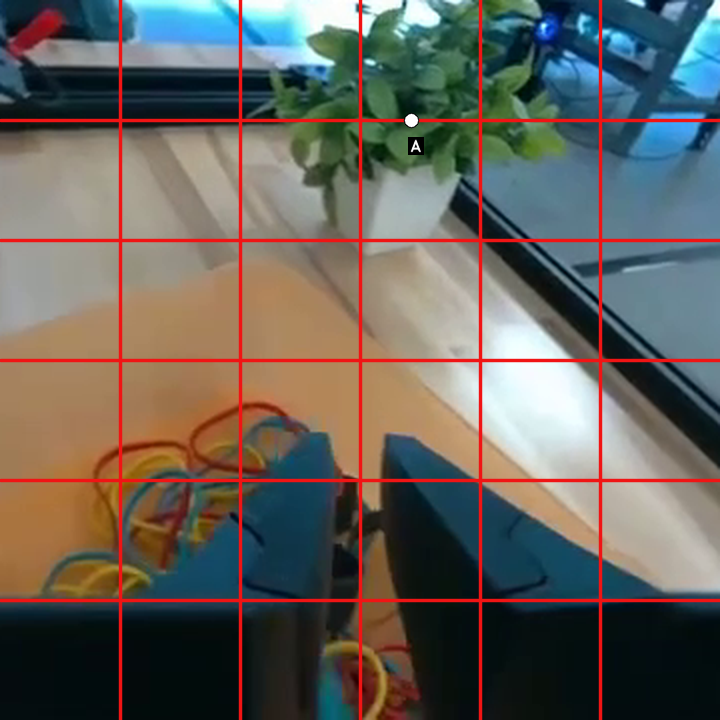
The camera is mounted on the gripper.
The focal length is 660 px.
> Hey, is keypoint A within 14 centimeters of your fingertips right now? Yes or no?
no
